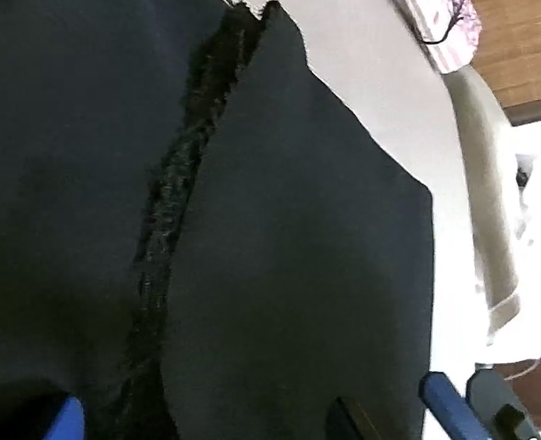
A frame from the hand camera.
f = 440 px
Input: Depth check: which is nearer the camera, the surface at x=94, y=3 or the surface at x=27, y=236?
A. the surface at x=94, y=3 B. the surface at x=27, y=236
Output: B. the surface at x=27, y=236
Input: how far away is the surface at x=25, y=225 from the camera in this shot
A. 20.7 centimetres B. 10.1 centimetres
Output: B. 10.1 centimetres
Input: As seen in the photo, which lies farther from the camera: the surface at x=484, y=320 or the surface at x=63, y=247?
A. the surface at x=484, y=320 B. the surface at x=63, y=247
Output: A. the surface at x=484, y=320
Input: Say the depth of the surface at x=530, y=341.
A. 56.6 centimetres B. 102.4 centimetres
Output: B. 102.4 centimetres
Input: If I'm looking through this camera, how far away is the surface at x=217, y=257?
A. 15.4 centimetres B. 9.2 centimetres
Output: A. 15.4 centimetres
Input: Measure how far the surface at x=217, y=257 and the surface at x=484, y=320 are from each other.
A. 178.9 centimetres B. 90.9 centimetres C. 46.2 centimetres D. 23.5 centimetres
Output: B. 90.9 centimetres
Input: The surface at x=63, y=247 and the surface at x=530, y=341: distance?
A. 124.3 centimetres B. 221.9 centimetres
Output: A. 124.3 centimetres
